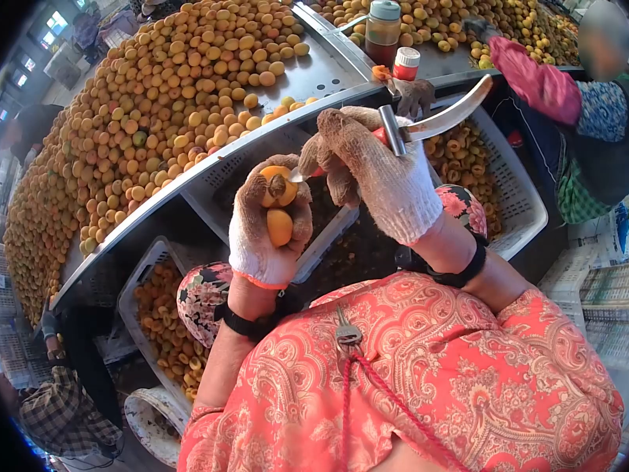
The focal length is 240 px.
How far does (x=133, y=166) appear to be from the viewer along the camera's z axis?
485 mm

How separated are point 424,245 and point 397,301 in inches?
2.57

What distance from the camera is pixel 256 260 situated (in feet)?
0.760

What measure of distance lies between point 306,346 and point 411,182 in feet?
0.547

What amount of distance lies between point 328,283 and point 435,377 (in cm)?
67.8

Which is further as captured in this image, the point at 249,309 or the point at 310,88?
the point at 310,88

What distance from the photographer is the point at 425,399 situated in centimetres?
13.5

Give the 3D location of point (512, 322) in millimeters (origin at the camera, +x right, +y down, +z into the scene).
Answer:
(202, 91, 173)

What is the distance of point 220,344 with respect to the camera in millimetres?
253

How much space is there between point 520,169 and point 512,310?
65.2 centimetres

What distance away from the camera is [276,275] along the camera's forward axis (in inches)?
9.86

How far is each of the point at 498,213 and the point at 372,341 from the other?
2.753 feet

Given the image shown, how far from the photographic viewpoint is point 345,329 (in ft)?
0.752

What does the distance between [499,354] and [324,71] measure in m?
0.670

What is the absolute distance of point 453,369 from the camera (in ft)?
0.463

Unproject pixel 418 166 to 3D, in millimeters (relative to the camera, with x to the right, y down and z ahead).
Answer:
(72, -49, 153)

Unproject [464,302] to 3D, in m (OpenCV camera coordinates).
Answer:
(0.142, 0.065, 0.192)

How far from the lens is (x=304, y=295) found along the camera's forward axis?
2.677 ft

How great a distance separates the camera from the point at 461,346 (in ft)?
0.509
